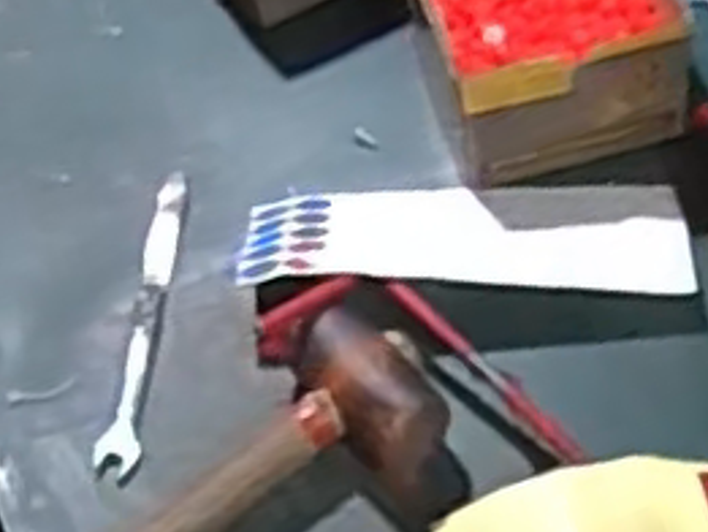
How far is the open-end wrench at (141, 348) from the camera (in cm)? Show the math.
Edges: (184, 176), (111, 482)
Physical size parallel to the image plane ≈ 18.5 cm
Apparent size = √((184 − 111)² + (482 − 176)²) = 315 px
Focal length ≈ 1520 px
Distance = focal length × physical size ÷ apparent size = 1520 × 18.5 ÷ 315 = 89.3 cm
